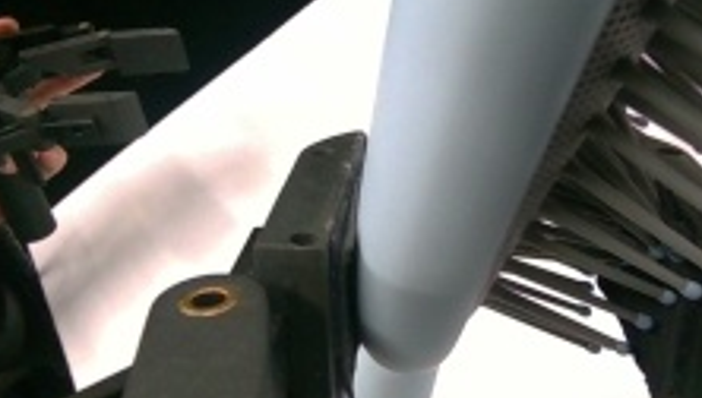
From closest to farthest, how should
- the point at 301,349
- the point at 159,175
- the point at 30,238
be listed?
the point at 301,349 → the point at 30,238 → the point at 159,175

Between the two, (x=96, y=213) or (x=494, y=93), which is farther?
(x=96, y=213)

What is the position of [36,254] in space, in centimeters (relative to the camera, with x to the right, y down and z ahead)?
(-21.3, 3.7, 49.9)

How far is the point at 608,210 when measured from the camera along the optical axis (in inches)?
3.16

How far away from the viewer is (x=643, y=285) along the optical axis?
80 mm

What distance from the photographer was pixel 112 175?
1.743 feet

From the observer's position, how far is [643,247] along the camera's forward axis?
8.0 centimetres

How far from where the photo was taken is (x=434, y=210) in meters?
0.07

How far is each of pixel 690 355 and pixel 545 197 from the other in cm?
2.6

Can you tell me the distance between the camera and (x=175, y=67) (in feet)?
1.33

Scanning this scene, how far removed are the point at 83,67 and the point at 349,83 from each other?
15.6cm

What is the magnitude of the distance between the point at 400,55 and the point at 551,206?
3.0cm

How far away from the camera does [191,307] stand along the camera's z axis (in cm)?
7.6

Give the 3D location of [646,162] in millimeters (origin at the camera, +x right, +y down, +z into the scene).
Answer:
(33, -4, 73)

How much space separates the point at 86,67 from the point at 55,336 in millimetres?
157

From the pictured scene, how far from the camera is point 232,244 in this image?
1.273 ft

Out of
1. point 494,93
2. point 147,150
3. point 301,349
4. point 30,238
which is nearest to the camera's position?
point 494,93

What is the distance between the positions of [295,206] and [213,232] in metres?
0.33

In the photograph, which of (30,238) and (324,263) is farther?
(30,238)

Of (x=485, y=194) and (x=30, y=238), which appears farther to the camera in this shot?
(x=30, y=238)

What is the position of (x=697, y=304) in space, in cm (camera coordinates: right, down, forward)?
(4.0, 1.2, 7.6)

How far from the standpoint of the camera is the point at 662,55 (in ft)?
0.23
